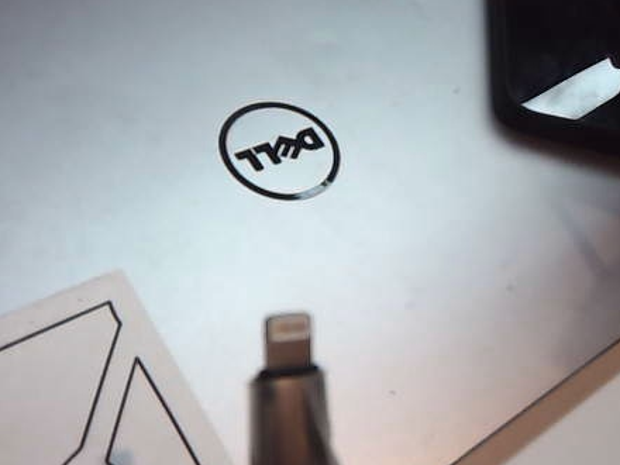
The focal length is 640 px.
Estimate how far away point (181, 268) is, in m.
0.184
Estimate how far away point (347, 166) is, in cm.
21.9
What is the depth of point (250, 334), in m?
0.181
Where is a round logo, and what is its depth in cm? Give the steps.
Pixel: (279, 150)
Edges: (220, 150), (338, 150)
Size in pixels = 338 - 220 = 118 px
Real size ≈ 4.0 cm
Depth = focal length * real size / size in pixels = 640 * 4.0 / 118 = 21.7 cm
